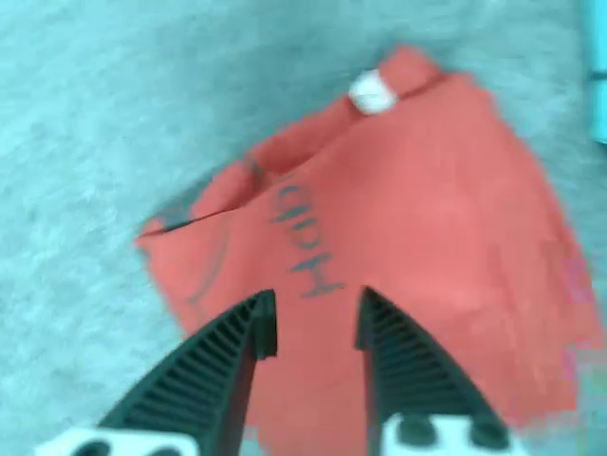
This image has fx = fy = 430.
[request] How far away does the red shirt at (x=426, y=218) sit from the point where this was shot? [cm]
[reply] Around 17.5 cm
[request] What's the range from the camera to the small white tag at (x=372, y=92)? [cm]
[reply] Around 16.3 cm
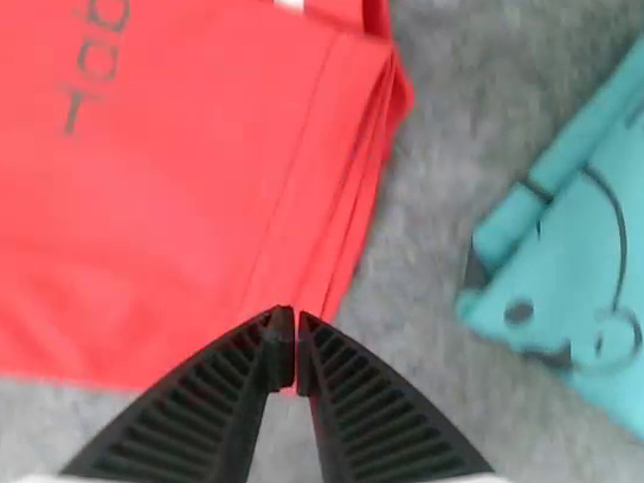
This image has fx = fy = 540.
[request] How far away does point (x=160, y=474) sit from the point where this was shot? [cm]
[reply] Around 8.0 cm
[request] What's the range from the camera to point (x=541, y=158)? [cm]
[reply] Around 20.0 cm
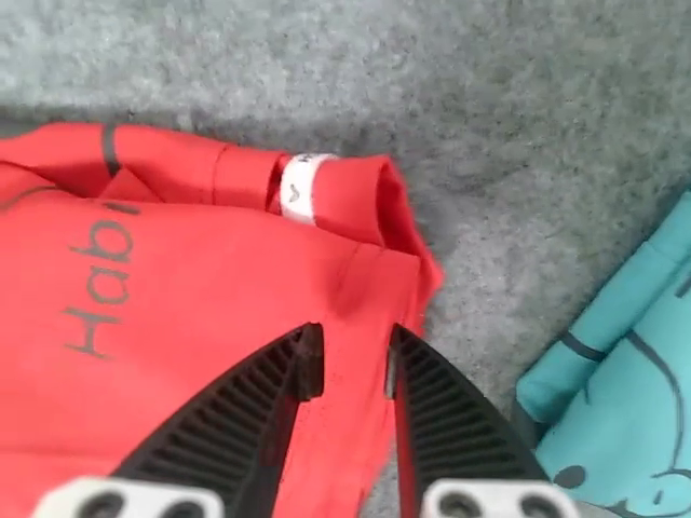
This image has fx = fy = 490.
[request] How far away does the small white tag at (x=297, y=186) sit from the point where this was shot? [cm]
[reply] Around 14.7 cm
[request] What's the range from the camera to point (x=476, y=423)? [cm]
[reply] Around 9.3 cm
